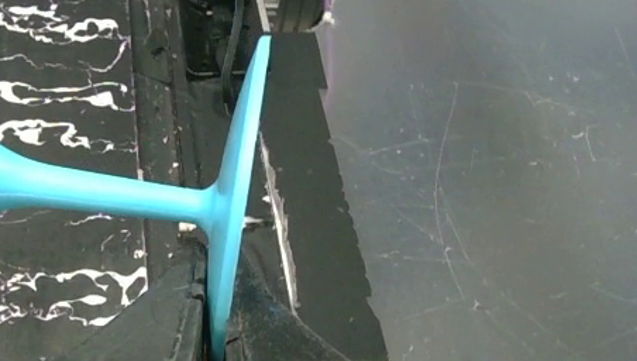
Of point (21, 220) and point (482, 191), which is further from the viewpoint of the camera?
point (482, 191)

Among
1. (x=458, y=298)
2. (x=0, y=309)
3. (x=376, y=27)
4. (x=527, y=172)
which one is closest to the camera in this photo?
(x=0, y=309)

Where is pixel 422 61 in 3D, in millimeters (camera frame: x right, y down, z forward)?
(88, -104, 551)

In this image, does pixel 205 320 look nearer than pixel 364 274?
Yes

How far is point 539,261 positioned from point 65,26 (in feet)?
1.364

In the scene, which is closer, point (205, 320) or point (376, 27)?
point (205, 320)

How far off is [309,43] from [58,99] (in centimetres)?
21.7

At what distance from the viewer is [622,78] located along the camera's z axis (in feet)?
1.948

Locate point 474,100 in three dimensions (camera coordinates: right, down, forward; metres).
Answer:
(0.128, -0.067, 0.539)

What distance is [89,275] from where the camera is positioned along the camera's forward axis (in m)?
0.382

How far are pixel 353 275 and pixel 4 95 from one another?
29.5cm

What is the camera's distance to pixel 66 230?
0.395m

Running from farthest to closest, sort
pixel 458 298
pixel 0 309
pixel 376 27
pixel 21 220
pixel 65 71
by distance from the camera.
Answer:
pixel 376 27 > pixel 65 71 > pixel 458 298 > pixel 21 220 > pixel 0 309

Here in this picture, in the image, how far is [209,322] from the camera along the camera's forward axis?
0.339 feet

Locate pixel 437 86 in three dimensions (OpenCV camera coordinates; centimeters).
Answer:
(9.8, -7.9, 53.8)

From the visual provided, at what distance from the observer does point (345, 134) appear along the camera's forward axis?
1.603ft

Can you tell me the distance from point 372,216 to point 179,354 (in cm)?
38.0

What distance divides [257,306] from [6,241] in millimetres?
345

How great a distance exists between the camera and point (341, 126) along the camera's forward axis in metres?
0.492

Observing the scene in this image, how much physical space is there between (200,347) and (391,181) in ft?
1.272

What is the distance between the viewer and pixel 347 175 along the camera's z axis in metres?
0.469

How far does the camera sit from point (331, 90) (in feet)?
1.674

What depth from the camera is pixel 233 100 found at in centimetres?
48.0
